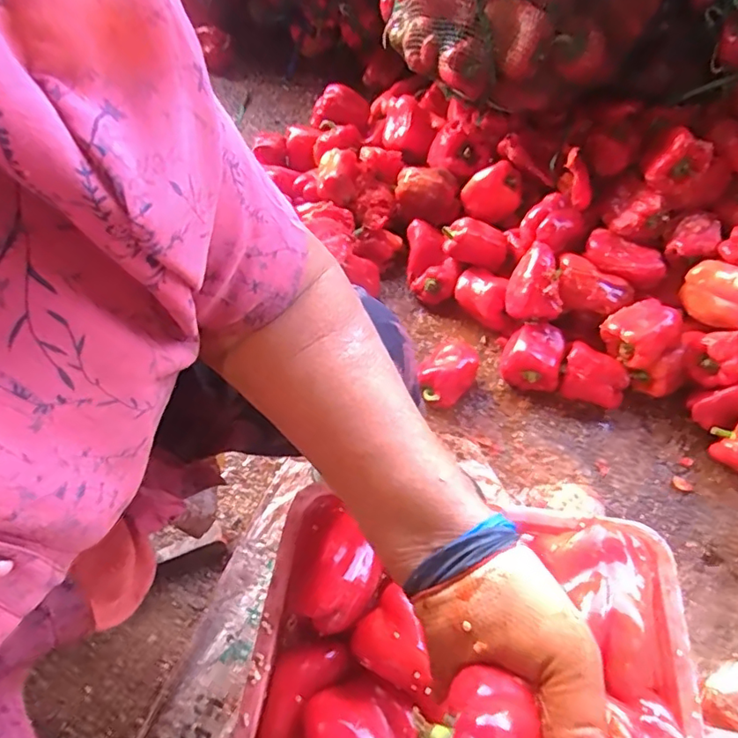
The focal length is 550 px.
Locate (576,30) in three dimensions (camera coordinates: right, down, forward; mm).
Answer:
(299, -488, 789)

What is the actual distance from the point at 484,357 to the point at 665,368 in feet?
0.89

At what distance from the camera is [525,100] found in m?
0.86

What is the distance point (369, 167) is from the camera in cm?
98.8

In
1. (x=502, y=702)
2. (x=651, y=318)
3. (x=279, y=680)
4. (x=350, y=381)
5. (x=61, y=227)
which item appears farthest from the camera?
(x=651, y=318)

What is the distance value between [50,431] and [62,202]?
10.6 cm

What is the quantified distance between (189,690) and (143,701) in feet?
0.19

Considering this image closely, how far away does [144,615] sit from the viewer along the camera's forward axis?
0.74 metres

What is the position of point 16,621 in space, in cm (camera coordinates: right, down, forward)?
(-16.6, 11.9, 25.8)

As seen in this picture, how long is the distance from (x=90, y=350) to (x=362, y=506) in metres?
0.16

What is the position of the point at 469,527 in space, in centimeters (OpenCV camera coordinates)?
(5.4, 8.5, 29.4)

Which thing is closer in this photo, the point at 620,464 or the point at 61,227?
the point at 61,227

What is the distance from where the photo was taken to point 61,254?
0.682 ft

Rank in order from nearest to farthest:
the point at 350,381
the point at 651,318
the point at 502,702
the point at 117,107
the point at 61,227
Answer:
1. the point at 117,107
2. the point at 61,227
3. the point at 502,702
4. the point at 350,381
5. the point at 651,318

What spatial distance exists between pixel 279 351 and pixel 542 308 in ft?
2.02

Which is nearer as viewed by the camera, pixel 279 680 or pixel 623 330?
pixel 279 680

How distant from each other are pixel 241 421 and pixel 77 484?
0.518 feet

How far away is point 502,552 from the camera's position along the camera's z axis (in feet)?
0.94

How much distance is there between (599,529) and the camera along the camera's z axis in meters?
0.49

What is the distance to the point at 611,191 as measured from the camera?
3.000ft

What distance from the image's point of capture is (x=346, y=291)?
33.4 cm

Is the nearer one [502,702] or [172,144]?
[172,144]

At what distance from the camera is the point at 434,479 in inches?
11.79
